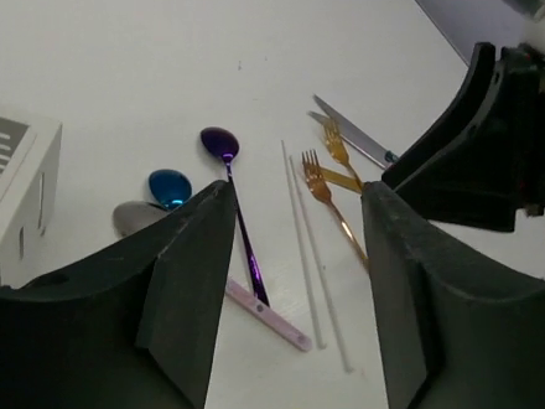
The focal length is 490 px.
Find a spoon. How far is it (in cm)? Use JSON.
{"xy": [170, 186], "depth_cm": 45.5}
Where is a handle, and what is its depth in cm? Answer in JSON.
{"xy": [255, 275], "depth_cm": 44.5}
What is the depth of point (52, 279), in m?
0.075
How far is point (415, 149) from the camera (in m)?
0.332
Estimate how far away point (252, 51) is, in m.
0.633
